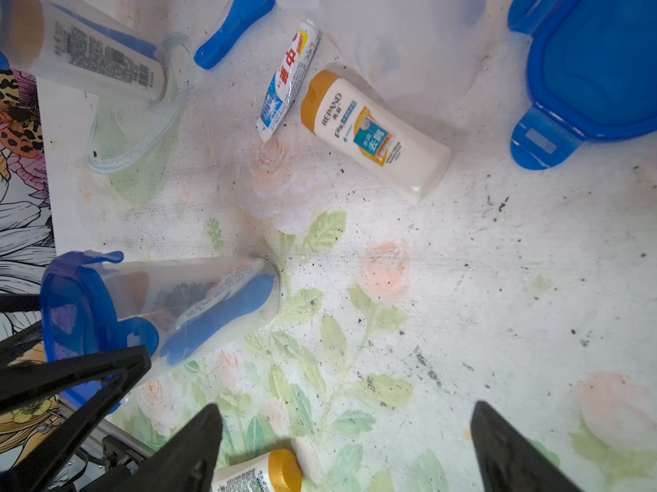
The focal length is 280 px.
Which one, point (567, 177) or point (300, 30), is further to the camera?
point (300, 30)

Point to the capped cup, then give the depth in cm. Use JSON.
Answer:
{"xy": [140, 281], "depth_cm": 17.8}

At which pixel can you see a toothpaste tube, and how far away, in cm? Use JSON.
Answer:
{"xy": [288, 81], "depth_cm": 24.3}

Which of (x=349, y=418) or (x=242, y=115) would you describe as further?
(x=242, y=115)

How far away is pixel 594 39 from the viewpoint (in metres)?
0.14

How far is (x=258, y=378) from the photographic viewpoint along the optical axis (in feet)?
1.00

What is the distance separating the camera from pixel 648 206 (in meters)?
0.14

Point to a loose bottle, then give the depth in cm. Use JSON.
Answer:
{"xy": [373, 135], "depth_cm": 19.2}

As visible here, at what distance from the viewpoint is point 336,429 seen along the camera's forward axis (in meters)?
0.26

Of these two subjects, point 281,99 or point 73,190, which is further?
point 73,190

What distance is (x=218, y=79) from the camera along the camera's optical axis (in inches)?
11.93

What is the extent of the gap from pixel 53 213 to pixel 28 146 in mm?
129

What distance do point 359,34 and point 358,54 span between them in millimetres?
14

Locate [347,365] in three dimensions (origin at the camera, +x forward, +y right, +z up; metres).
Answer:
(0.245, 0.017, -0.101)

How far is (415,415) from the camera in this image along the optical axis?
8.50 inches

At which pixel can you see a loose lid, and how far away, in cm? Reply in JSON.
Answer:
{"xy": [623, 68], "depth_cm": 13.9}

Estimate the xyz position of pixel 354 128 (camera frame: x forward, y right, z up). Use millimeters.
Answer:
(201, 20, 78)

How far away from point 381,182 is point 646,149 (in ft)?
0.50

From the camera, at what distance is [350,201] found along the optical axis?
23.4cm

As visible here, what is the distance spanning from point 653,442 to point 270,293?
0.28m

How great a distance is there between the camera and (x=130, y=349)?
15.5 cm
